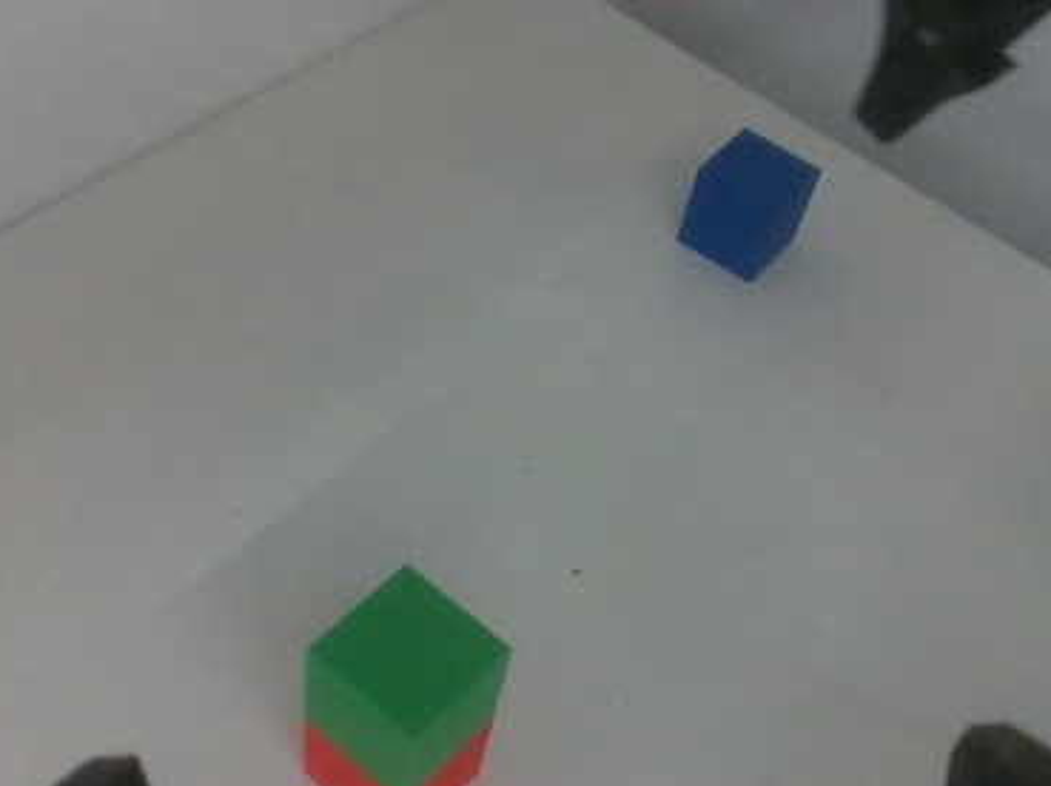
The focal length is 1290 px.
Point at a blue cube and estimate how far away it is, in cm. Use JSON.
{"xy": [753, 186], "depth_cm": 71.4}
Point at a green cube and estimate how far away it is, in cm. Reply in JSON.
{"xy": [411, 664], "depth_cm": 41.9}
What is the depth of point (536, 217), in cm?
78.5
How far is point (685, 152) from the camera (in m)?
0.84
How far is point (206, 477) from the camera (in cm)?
63.3
